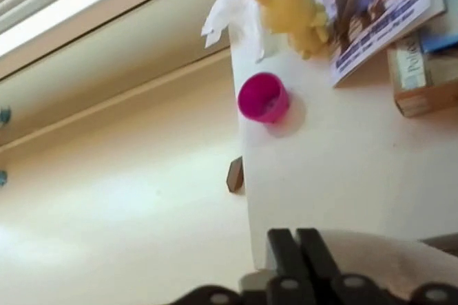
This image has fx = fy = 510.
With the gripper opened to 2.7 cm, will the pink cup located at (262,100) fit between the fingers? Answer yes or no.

no

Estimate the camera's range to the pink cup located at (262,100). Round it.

about 61 cm

